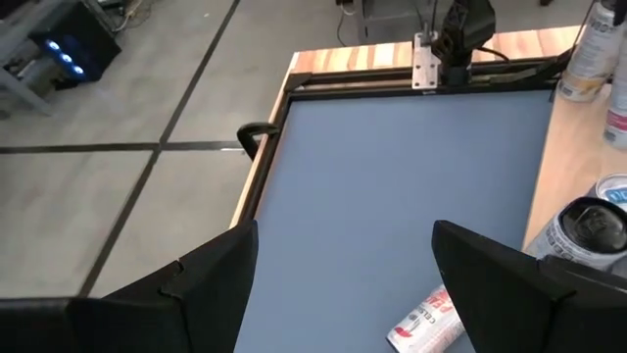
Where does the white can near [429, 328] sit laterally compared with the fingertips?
12.8cm right
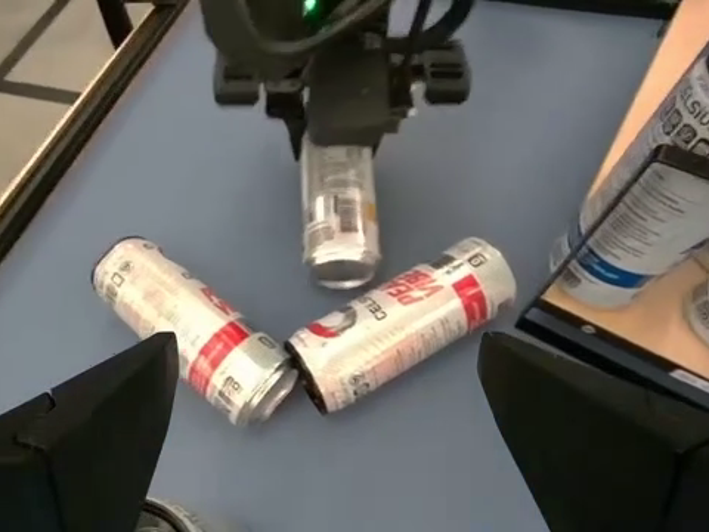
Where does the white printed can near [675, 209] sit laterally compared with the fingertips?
17.0cm right
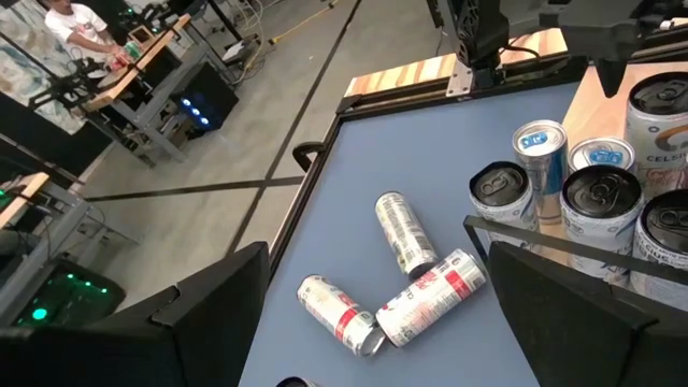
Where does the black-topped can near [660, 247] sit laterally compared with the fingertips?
20.5cm right
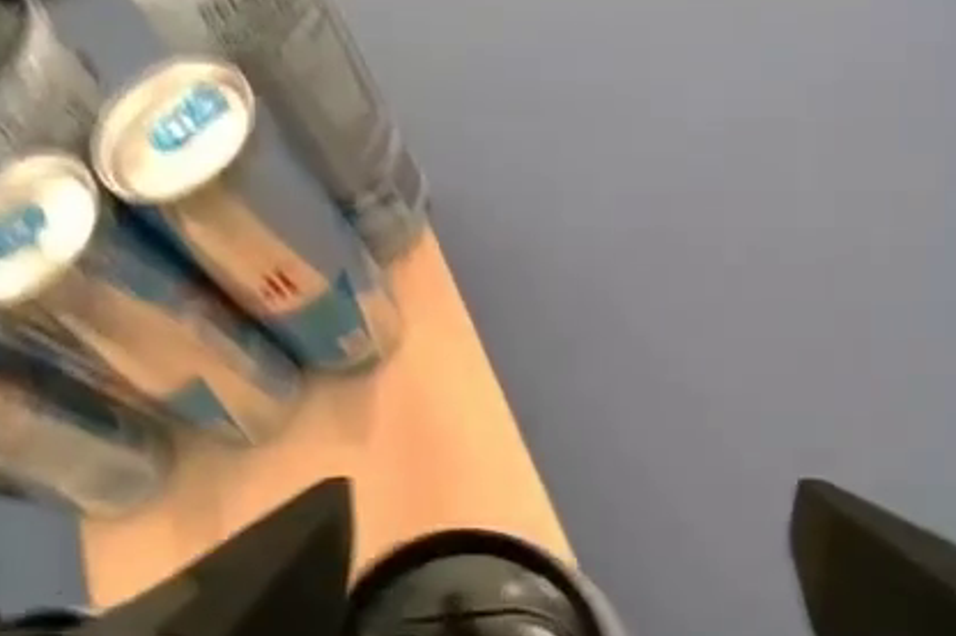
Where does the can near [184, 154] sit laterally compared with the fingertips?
10.6cm left
